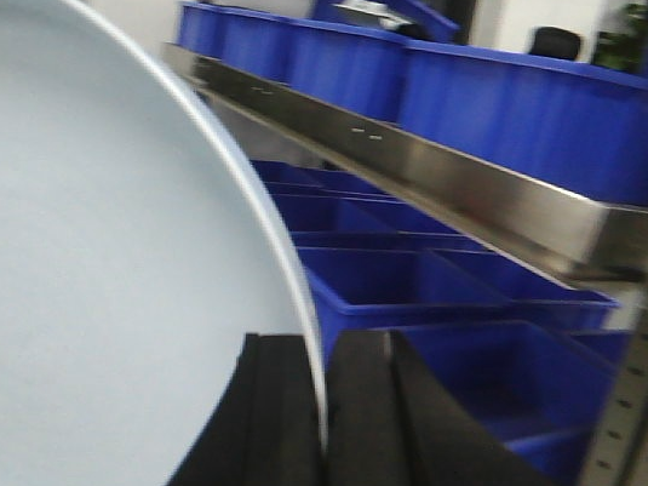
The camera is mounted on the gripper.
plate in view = Yes
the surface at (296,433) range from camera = 0.085 meters
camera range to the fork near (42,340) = Not in the image
